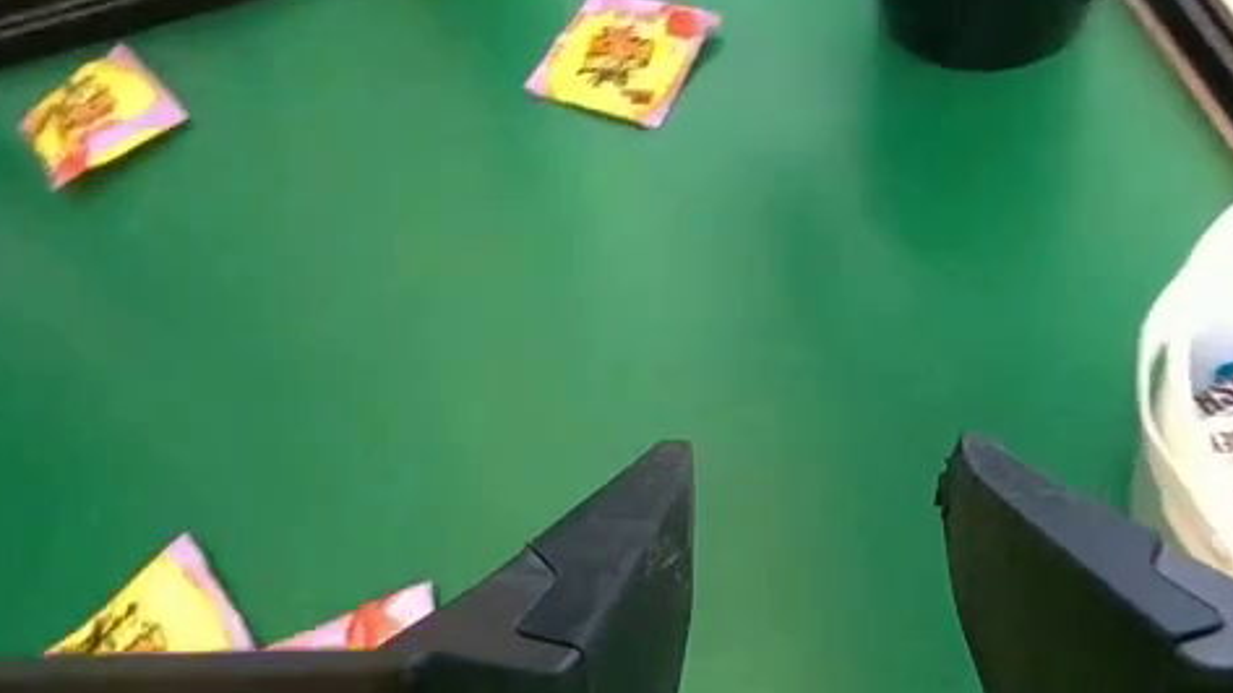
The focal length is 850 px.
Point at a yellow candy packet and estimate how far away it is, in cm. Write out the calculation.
Pixel: (110, 110)
Edge pixels: (34, 149), (157, 80)
Span in the image = √((157 − 34)² + (149 − 80)²) = 141 px
Actual span ≈ 7.6 cm
Distance from the camera = focal length × actual span ÷ span in the image = 850 × 7.6 ÷ 141 = 45.8 cm
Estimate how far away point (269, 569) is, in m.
0.34
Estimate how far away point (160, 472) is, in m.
0.37
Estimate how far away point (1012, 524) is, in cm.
8.2
